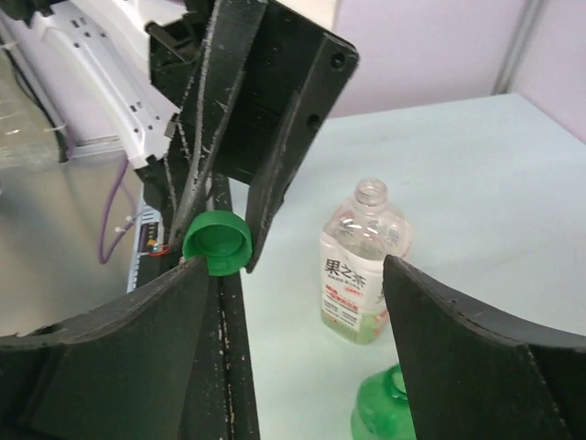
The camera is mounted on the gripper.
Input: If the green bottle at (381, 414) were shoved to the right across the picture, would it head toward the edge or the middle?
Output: The edge.
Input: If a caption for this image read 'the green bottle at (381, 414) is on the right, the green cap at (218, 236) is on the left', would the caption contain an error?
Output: No.
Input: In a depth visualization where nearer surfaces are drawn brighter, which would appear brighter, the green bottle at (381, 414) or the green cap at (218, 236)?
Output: The green cap.
